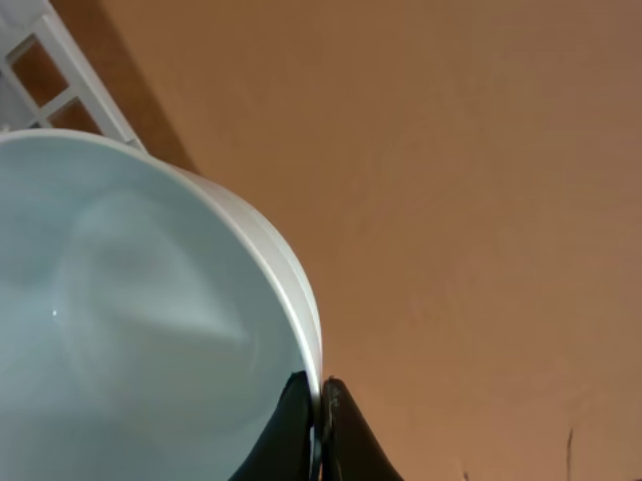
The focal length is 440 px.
Query: Report the point-to-point distance between the spot at pixel [379, 265] and the spot at pixel [345, 293].
A. 4.6 centimetres B. 9.4 centimetres C. 1.1 centimetres D. 2.3 centimetres
Result: A
Query: Depth check: which is nearer the camera, the spot at pixel [462, 185] or the spot at pixel [373, 392]?
A. the spot at pixel [462, 185] B. the spot at pixel [373, 392]
Result: A
Query: camera to the spot at pixel [589, 365] distance pls
A. 42.7 centimetres B. 66.9 centimetres C. 27.3 centimetres D. 104.8 centimetres
Result: A
Query: Please report the distance between the lens and the spot at pixel [31, 293].
A. 24.7 centimetres B. 13.5 centimetres
Result: B
